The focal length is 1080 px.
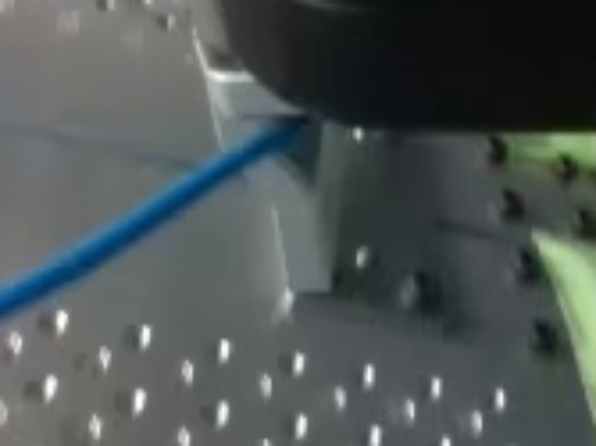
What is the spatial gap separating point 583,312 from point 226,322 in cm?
11.9

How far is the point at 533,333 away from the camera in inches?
12.82

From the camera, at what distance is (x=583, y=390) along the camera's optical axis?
0.315 metres

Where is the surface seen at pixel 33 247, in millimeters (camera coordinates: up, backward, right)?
(-6, -288, -67)

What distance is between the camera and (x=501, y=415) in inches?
11.69

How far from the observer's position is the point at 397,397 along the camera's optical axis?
0.290 meters

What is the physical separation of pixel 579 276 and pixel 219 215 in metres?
0.121

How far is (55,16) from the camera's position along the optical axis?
1.185 feet

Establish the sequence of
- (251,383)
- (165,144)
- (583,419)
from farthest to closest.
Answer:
(165,144)
(583,419)
(251,383)

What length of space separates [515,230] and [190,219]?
0.113 m

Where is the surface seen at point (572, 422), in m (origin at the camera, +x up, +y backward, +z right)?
(-0.058, -0.304, 0.078)

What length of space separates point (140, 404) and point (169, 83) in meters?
0.127

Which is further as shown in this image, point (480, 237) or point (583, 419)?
point (480, 237)

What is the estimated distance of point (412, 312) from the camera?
1.024 ft

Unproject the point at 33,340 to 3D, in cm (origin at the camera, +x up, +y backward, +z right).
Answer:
(-2.8, -26.7, -6.2)

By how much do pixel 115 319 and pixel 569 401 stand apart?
0.429 ft

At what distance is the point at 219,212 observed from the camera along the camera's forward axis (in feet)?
1.051

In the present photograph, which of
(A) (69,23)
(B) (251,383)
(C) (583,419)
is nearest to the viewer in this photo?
(B) (251,383)

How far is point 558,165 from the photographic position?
15.65 inches

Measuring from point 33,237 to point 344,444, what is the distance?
0.315ft

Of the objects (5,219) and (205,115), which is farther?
(205,115)

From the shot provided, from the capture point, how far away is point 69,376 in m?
0.263

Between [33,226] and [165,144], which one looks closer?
[33,226]
